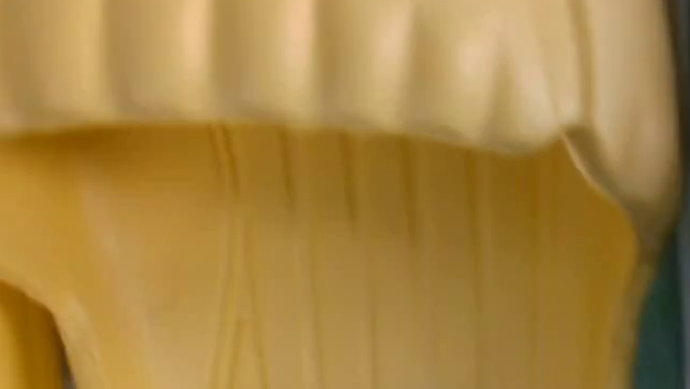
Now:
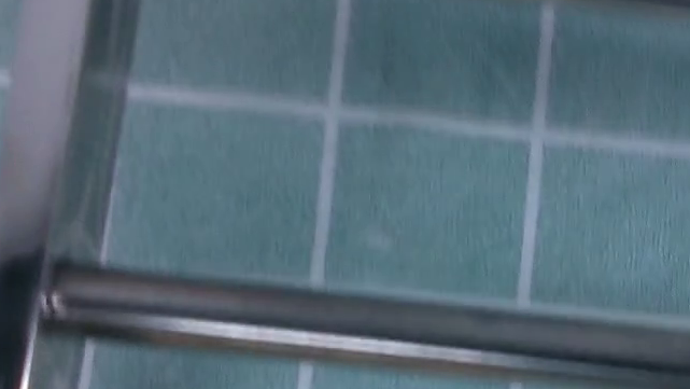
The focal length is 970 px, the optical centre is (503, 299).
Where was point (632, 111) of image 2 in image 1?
out of view
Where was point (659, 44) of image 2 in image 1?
out of view
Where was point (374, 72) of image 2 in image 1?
out of view
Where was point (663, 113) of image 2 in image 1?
out of view
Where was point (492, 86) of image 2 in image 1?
out of view
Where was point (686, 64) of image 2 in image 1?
out of view
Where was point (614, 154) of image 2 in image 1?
out of view
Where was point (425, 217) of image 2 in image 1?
out of view
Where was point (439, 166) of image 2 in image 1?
out of view
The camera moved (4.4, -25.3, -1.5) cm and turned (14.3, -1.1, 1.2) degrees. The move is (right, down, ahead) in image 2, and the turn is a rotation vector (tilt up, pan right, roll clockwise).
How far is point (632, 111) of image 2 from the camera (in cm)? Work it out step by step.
Match in image 1: out of view, so can't triangulate
Estimated depth ≈ 22.9 cm
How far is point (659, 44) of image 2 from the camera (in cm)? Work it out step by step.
Match in image 1: out of view, so can't triangulate
Estimated depth ≈ 23.0 cm
